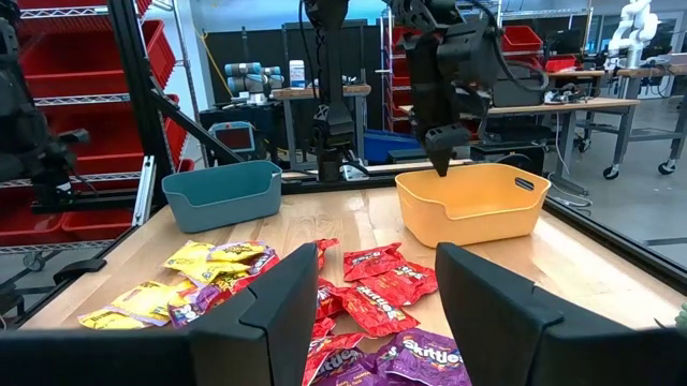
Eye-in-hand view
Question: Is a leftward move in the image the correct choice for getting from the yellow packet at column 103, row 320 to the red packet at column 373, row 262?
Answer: no

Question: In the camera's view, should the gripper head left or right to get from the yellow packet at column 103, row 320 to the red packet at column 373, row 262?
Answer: right

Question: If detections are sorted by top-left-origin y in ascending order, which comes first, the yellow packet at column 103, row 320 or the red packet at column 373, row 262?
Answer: the red packet

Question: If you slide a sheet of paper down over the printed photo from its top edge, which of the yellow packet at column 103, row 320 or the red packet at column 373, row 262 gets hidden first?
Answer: the red packet

